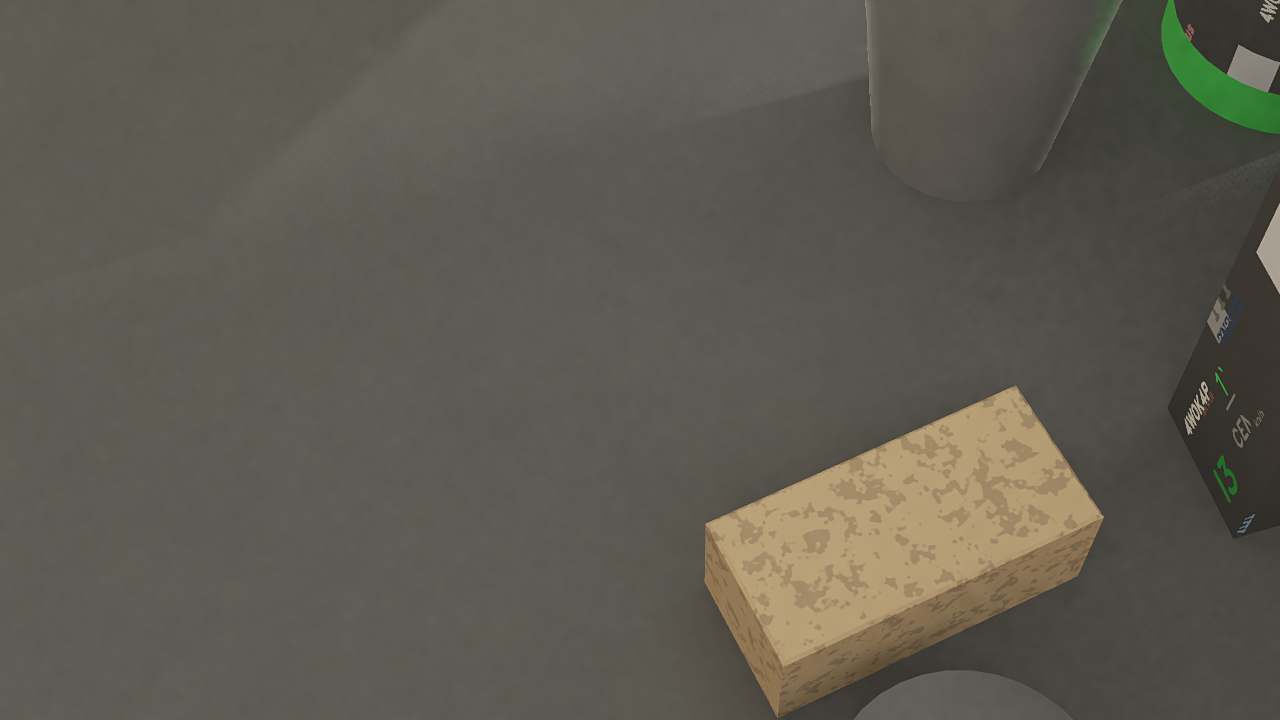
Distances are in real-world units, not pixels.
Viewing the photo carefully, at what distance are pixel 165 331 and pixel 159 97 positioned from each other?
7.3 cm

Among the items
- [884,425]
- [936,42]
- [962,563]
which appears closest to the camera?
[962,563]

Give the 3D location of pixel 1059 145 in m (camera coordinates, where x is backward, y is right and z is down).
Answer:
(-0.472, 0.107, -0.055)

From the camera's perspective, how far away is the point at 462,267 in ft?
1.503

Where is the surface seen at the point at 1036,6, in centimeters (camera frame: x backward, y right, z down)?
(-38.7, 8.3, -7.4)

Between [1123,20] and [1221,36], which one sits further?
[1123,20]

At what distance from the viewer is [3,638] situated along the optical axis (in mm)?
412

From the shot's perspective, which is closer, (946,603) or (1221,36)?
(946,603)

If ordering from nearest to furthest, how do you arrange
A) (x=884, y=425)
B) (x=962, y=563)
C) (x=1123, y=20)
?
(x=962, y=563), (x=884, y=425), (x=1123, y=20)

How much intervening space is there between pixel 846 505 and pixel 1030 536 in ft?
0.126

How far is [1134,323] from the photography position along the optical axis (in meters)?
0.445

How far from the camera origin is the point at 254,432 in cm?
43.6

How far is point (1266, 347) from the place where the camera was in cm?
37.5

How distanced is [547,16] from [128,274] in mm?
130

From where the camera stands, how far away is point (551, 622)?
41.0 cm

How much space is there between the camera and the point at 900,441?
39.5 centimetres

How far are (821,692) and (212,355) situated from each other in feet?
0.549

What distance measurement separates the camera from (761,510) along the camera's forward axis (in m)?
0.387

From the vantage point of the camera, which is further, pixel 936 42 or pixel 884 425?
pixel 884 425

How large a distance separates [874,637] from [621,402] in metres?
0.090

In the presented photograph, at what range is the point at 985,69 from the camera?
410 millimetres

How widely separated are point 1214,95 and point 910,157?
0.274 feet

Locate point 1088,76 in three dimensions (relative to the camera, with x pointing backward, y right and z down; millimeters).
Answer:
(-483, 117, -74)
